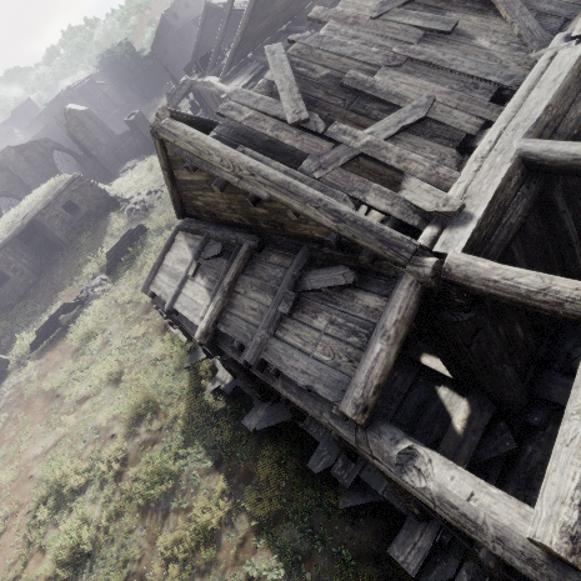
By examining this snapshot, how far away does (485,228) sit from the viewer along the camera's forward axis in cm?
575

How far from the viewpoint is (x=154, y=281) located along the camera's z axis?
1194 cm

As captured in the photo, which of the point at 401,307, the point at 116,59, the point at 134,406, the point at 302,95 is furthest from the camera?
the point at 116,59

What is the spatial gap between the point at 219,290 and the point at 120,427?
6.79 m

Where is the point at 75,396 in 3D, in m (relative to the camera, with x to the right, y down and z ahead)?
(-8.00, 3.89, 14.55)

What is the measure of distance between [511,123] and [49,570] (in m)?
13.5

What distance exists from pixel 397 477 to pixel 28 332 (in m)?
19.6

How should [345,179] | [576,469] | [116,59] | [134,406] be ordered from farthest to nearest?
[116,59], [134,406], [345,179], [576,469]

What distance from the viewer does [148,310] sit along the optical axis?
16.1 meters

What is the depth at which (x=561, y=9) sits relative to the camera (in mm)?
7344

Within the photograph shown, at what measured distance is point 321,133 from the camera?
6852 mm

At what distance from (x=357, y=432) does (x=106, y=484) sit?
28.5 ft

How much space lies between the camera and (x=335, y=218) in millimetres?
6071

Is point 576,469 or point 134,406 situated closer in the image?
point 576,469

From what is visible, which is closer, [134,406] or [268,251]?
[268,251]

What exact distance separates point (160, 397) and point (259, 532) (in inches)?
211

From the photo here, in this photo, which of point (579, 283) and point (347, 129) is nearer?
point (579, 283)

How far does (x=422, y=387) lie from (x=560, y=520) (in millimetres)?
4404

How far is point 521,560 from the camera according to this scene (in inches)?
166

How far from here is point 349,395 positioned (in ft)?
18.4

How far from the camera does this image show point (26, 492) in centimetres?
1230

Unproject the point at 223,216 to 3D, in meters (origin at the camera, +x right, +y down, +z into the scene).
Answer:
(-1.67, -1.83, 9.54)

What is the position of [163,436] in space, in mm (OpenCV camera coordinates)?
(-3627, 4056, 11425)
